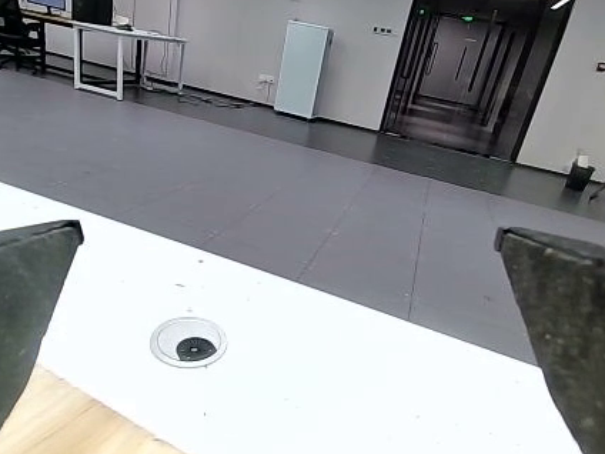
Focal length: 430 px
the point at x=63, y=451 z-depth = 214 mm
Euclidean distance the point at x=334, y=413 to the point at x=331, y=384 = 26 mm
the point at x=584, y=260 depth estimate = 70 mm
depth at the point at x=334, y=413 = 304 mm
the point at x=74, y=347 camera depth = 312 mm
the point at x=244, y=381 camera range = 314 mm
